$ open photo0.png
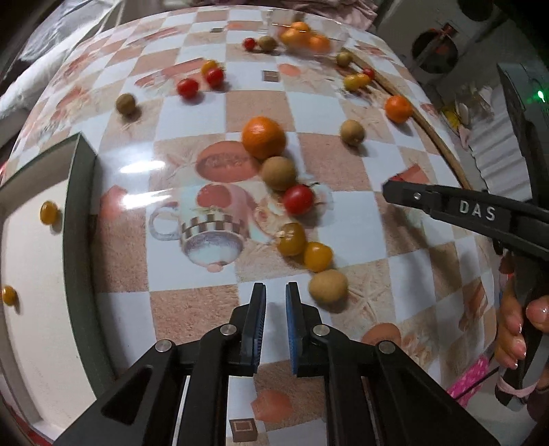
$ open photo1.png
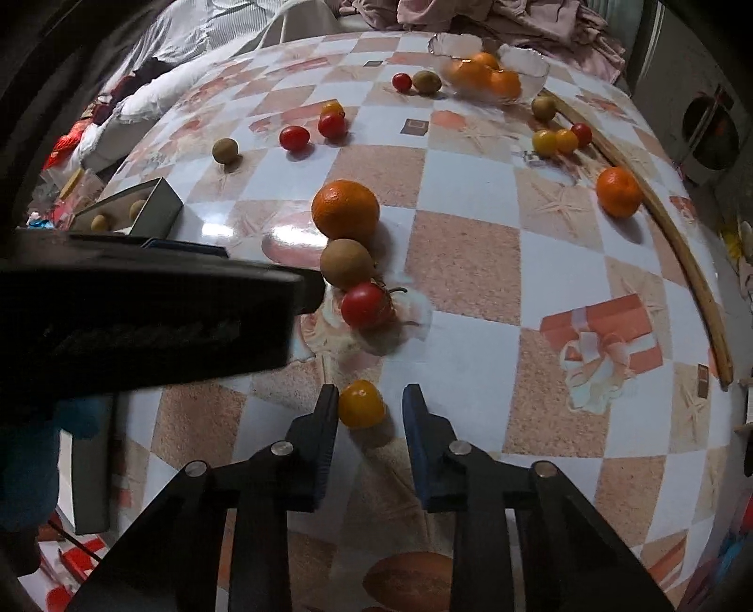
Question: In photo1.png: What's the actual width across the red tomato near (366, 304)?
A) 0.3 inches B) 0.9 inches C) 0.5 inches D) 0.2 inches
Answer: B)

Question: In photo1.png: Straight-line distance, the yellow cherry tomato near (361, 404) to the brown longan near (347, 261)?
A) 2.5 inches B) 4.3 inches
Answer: A)

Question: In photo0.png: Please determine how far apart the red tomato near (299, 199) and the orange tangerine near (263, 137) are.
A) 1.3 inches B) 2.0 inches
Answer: B)

